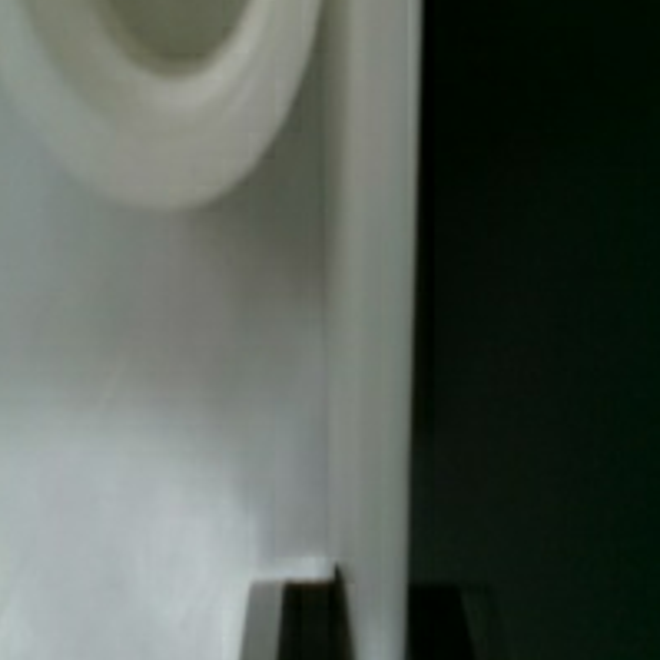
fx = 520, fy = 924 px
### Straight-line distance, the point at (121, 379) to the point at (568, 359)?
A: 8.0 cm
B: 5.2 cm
A

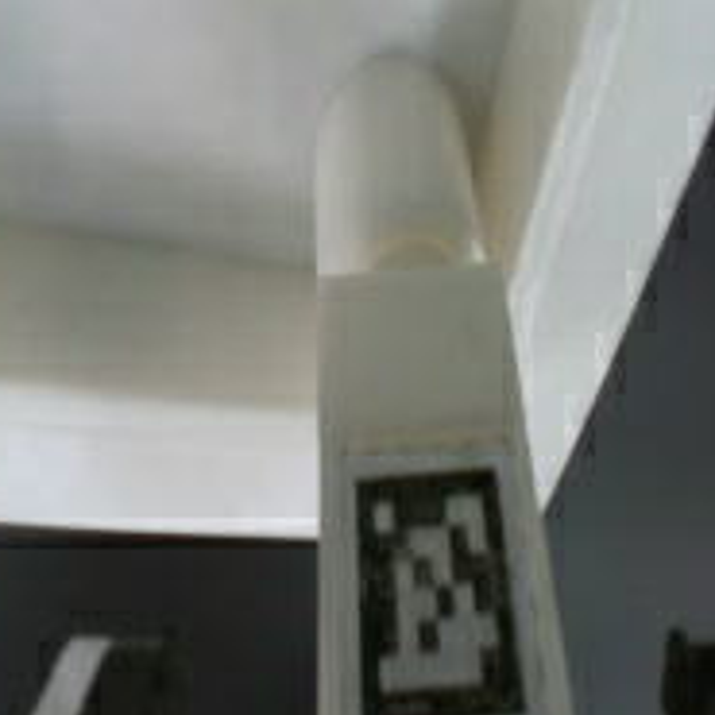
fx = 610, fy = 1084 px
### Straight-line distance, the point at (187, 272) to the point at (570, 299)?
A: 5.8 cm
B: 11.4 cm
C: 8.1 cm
C

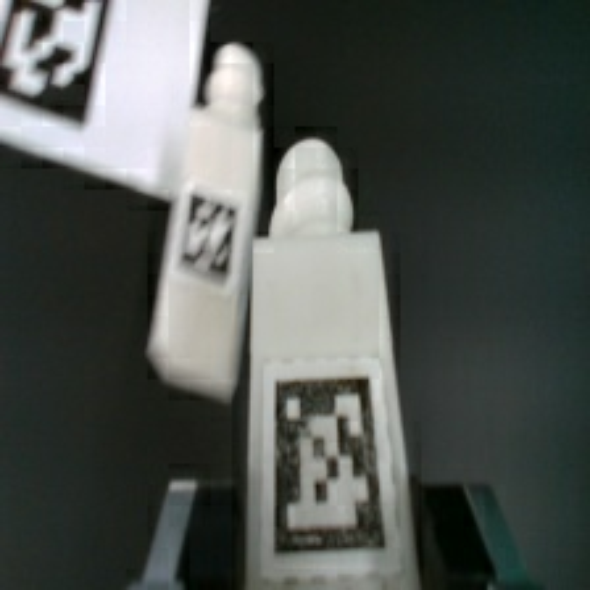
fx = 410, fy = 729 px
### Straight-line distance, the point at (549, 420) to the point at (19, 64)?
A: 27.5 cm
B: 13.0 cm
A

